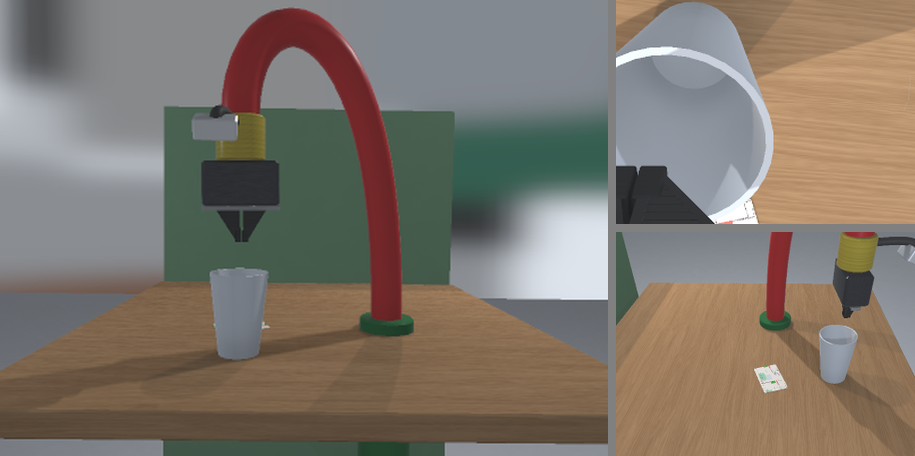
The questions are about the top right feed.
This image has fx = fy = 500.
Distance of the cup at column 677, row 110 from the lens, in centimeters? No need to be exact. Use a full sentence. The distance between the lens and the cup at column 677, row 110 is 27 centimeters.
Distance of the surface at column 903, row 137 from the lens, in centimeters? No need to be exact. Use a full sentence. The distance between the lens and the surface at column 903, row 137 is 32 centimeters.
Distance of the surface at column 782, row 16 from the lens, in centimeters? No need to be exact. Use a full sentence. The distance between the lens and the surface at column 782, row 16 is 28 centimeters.
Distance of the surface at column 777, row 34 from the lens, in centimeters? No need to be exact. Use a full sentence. The distance between the lens and the surface at column 777, row 34 is 29 centimeters.
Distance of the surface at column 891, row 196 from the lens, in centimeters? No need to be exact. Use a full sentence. The distance between the lens and the surface at column 891, row 196 is 34 centimeters.
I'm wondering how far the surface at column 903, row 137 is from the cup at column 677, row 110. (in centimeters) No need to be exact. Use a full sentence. The estimated distance from the surface at column 903, row 137 to the cup at column 677, row 110 is 15 centimeters.
